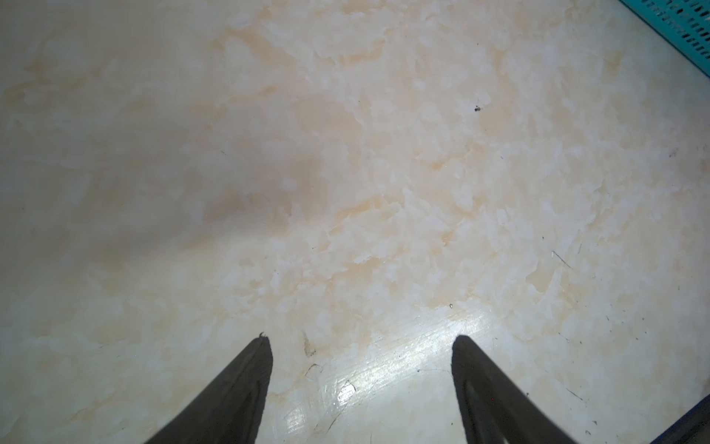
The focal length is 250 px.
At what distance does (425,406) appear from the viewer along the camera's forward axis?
237 mm

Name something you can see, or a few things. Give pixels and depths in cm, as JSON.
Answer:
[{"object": "table", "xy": [345, 172], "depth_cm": 24.5}]

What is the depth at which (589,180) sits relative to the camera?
1.042 feet

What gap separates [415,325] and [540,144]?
0.843 ft

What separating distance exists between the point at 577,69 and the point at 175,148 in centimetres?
48.9

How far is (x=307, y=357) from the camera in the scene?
21.8cm

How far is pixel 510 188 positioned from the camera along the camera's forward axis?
0.946ft

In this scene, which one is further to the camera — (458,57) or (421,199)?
(458,57)

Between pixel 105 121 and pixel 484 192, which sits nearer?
pixel 105 121

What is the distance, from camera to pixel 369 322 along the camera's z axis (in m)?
0.234

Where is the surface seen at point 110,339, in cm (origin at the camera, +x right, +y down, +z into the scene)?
(-18.7, 8.9, 18.8)

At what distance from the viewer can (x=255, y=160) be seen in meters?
0.227

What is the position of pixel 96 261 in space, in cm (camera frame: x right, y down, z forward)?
(-20.1, 3.4, 19.1)

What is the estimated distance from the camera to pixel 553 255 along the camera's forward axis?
291 millimetres

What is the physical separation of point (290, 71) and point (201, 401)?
25.4cm

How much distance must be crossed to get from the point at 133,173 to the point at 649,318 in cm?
58.5

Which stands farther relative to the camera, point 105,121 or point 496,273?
point 496,273

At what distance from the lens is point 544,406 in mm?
265
